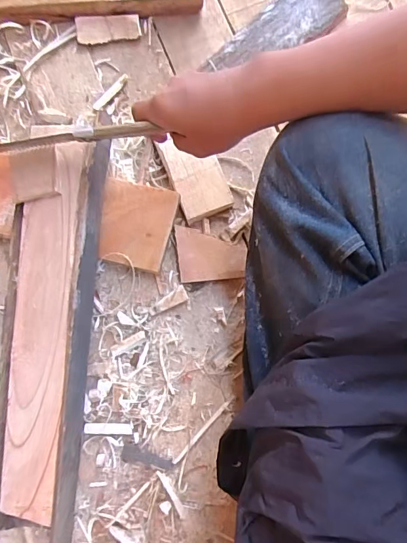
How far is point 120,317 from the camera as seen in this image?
47.6 cm

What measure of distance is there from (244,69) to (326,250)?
0.154 metres

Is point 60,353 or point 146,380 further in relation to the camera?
point 146,380

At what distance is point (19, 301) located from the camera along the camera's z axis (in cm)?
42.6

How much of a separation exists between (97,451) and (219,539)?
0.157 meters

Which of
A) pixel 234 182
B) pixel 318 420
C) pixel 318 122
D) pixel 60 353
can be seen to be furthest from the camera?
pixel 234 182

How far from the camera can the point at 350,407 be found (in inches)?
11.23

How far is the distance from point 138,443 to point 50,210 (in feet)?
0.857

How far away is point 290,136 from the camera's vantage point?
336 millimetres

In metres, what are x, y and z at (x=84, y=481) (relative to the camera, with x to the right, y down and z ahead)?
(-0.125, 0.223, 0.444)

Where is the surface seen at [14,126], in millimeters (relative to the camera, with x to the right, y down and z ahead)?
(-229, -175, 538)

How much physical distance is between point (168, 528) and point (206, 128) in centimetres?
39.9

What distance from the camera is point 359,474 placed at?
0.265 meters

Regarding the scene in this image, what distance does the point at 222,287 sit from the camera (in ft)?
1.592

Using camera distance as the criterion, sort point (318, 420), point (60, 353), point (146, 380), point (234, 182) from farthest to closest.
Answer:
point (234, 182)
point (146, 380)
point (60, 353)
point (318, 420)

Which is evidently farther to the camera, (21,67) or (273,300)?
(21,67)

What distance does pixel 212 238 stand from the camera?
1.590 ft

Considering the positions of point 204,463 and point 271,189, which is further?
point 204,463

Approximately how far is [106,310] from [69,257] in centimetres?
8.6

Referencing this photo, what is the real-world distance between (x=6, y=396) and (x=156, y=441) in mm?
160

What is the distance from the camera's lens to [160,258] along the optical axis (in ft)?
1.560

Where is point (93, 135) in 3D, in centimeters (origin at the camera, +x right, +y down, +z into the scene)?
(-9.9, -12.3, 39.7)

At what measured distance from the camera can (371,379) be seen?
0.955ft
